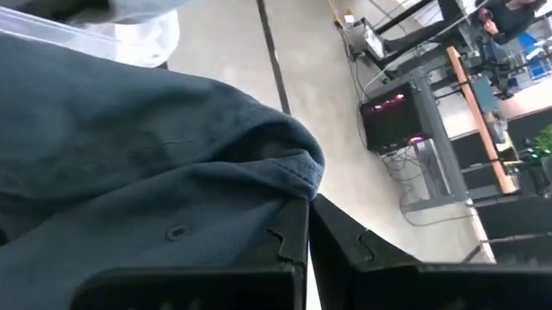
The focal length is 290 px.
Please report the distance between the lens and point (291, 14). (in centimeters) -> 241.0 centimeters
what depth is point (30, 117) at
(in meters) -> 0.106 meters
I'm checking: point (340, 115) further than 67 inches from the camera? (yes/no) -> Yes
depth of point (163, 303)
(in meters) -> 0.035 meters
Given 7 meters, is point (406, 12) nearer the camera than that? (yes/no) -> Yes
